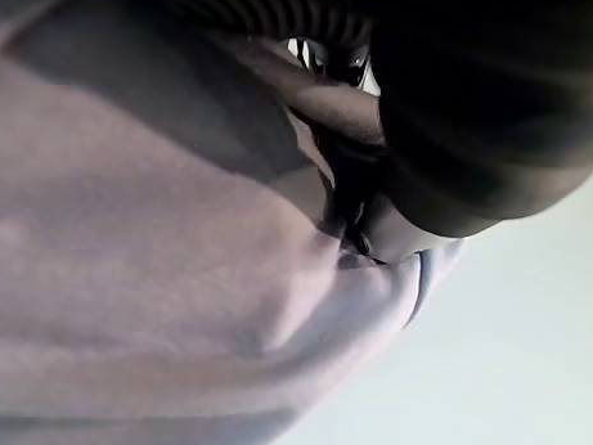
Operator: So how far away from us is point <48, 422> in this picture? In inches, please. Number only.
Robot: 3.3
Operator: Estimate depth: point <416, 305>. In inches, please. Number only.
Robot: 4.3
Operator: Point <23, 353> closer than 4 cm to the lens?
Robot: no
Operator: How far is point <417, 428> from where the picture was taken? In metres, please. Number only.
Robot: 0.531
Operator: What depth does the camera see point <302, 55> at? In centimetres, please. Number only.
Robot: 11.1
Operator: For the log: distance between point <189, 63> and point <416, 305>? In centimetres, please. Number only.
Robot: 8.4
